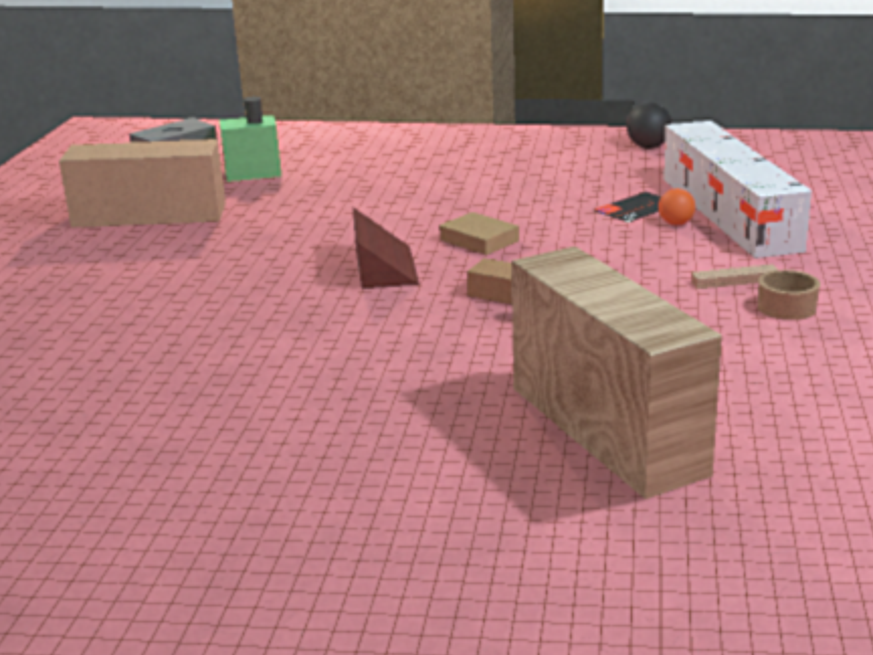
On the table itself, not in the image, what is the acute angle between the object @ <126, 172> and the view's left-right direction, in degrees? 2
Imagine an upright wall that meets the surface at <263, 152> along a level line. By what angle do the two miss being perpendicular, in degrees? 90
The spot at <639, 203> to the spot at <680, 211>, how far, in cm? 9
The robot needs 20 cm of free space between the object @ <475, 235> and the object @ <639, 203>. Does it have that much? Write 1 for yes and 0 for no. 0
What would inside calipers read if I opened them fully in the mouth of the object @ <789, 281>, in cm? 5
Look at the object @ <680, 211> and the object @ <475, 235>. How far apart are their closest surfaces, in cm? 15
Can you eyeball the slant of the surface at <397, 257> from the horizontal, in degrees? 40
